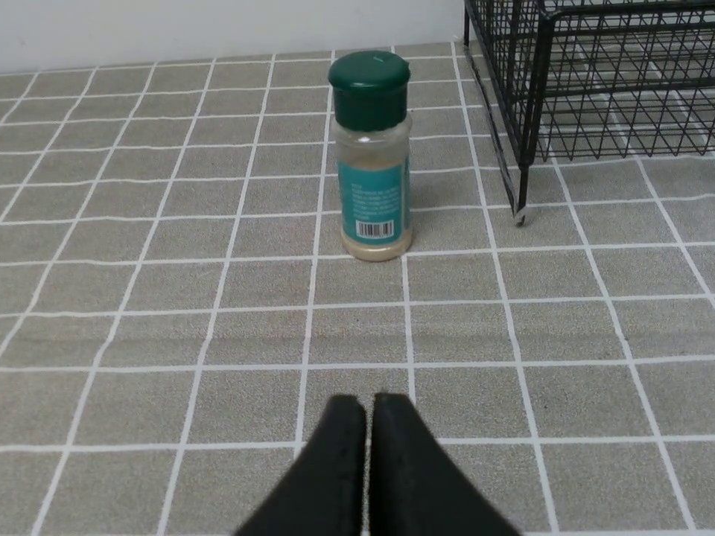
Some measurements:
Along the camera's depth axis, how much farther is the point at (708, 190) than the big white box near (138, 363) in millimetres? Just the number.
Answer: Not in the image
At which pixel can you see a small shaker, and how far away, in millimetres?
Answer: (369, 156), 346mm
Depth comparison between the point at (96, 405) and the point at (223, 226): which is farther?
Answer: point at (223, 226)
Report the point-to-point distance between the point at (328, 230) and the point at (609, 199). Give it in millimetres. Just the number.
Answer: 180
